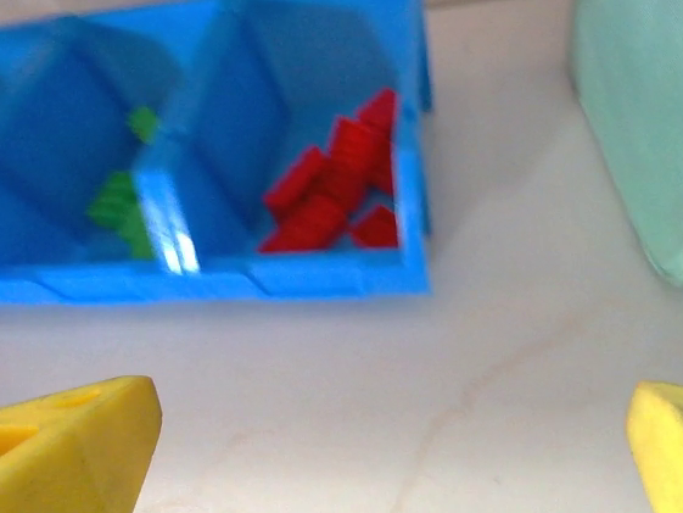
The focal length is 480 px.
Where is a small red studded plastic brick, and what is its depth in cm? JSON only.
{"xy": [287, 191], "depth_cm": 35.3}
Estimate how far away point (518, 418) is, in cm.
26.6
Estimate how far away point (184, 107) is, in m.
0.304
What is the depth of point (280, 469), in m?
0.272
